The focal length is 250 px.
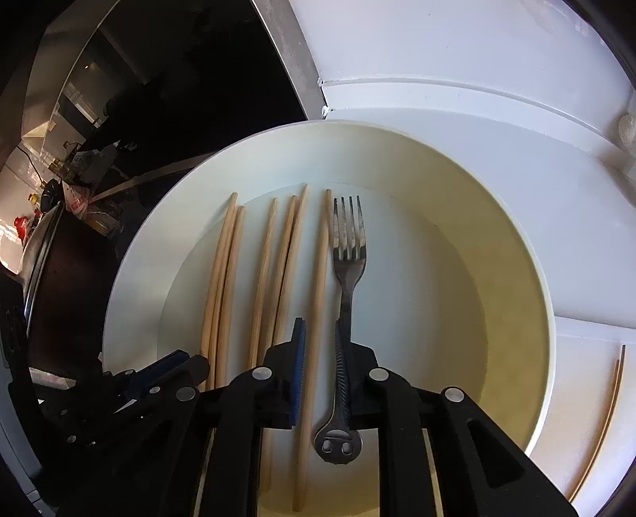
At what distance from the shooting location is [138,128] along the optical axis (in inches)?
9.96

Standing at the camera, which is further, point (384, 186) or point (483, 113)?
point (483, 113)

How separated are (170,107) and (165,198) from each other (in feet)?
0.565

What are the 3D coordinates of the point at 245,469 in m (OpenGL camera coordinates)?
(-0.018, -0.047, -0.042)

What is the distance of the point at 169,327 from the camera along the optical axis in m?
0.185

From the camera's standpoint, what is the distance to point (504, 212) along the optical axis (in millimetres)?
88

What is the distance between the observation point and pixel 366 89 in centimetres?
23.5

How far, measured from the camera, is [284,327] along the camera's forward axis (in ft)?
0.507

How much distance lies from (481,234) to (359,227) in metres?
0.080

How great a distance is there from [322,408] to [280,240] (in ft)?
0.401

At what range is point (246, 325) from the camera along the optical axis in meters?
0.165

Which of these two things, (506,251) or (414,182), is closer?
(506,251)

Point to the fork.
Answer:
[347,278]

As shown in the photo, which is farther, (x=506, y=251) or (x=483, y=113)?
(x=483, y=113)

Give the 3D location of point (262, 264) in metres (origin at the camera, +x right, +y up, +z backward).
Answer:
(-0.042, 0.005, -0.175)

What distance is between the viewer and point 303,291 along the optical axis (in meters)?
0.162

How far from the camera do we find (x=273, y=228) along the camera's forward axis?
0.614ft

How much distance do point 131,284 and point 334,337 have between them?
17.4 centimetres
